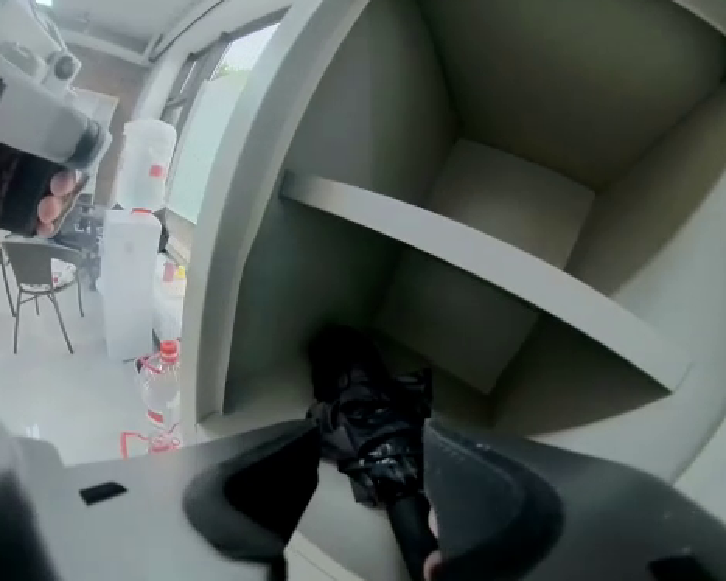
Prompt: What is the depth value of the shelf @ [481, 271], in inches? Tell me briefly. (Use n/a if it's out of view.)
Response: I'd estimate 4.1 in.

Prompt: Tell me which of the spot at pixel [272, 390] and the spot at pixel [558, 157] sits nearer to the lens. Tell me briefly.
Response: The spot at pixel [272, 390].

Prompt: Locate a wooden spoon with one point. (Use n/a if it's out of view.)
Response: n/a

